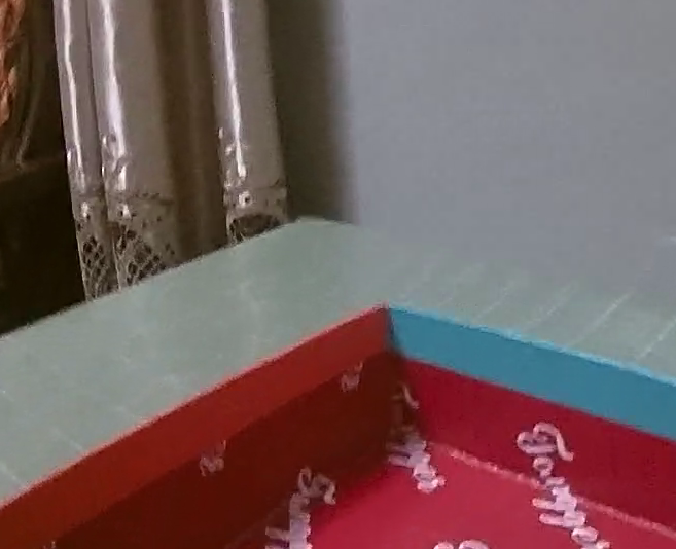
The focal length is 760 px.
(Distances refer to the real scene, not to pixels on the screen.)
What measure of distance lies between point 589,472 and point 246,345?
0.22 meters

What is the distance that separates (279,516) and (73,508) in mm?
85

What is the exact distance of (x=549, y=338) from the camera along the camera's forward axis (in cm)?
39.8

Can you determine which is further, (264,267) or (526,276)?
(264,267)

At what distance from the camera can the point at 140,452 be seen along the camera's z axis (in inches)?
8.77

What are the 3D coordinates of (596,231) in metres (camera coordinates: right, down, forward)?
(0.186, -0.035, 0.537)

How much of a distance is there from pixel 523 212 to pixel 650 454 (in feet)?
1.19

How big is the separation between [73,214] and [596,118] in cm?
47.9

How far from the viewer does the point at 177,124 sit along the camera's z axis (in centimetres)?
68.7

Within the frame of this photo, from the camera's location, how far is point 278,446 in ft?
0.87

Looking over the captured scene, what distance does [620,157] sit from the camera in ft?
1.67

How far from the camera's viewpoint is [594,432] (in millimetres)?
250

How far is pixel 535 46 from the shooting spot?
53.6 cm

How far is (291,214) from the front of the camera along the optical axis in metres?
0.77

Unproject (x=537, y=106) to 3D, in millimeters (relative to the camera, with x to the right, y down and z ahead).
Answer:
(144, -128, 547)

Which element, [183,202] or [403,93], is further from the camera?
[183,202]

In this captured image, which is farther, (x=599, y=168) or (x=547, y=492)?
(x=599, y=168)
